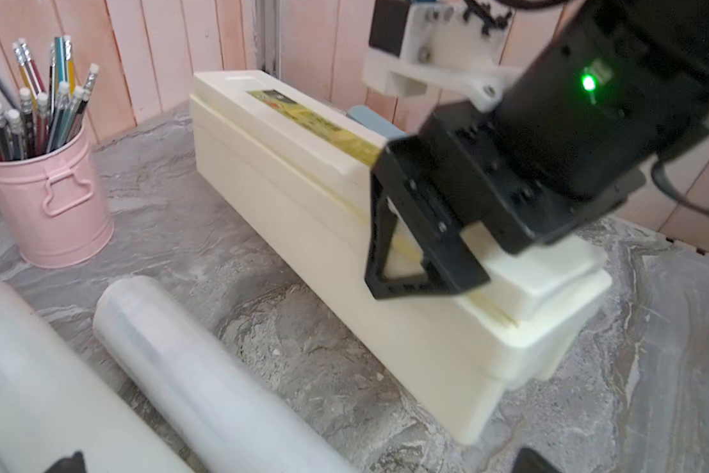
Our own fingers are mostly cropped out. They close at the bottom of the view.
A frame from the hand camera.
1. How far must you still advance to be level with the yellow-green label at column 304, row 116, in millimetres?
269
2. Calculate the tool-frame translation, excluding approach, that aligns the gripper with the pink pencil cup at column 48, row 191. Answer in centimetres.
left by 20.7; down by 5.1
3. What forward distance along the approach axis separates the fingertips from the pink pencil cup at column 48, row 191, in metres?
0.272
